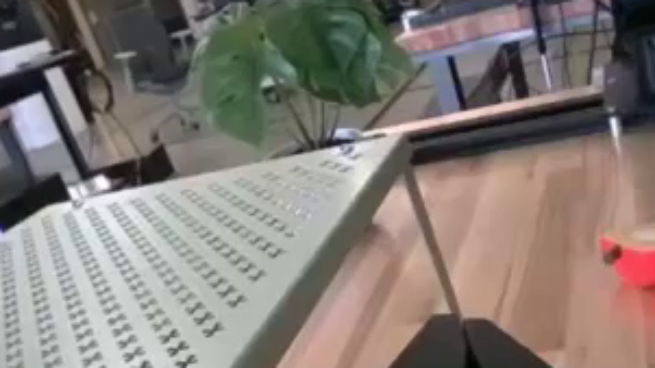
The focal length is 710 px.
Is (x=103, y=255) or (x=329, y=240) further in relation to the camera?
(x=103, y=255)

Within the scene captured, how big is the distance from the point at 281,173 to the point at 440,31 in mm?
1725

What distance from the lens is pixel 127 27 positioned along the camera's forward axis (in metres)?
4.893

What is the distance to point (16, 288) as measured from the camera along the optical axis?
0.316 metres

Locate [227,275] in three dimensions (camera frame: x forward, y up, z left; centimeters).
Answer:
(25.5, -3.3, 3.5)

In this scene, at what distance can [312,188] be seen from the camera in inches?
12.82

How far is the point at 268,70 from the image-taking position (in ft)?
1.875

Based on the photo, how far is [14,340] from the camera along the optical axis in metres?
0.260

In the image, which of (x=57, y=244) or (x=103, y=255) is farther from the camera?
(x=57, y=244)

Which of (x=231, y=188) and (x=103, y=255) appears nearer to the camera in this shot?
(x=103, y=255)

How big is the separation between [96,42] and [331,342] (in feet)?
15.774

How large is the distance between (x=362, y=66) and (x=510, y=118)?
0.280m

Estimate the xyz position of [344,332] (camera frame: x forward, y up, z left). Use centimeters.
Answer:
(47.6, -10.1, -1.3)

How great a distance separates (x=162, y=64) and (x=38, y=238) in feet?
15.557

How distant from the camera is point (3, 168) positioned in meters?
4.485

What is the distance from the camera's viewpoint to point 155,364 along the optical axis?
20.7 cm

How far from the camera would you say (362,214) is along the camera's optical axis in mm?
297

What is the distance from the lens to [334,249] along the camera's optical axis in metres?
0.264

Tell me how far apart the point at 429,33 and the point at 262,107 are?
150.6 cm

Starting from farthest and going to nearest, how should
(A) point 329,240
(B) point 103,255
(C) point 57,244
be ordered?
1. (C) point 57,244
2. (B) point 103,255
3. (A) point 329,240

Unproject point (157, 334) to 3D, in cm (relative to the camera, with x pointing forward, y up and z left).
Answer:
(22.6, -4.8, 5.3)

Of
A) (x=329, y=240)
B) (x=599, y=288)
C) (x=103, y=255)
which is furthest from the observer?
(x=599, y=288)

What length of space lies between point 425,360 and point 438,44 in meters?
1.977
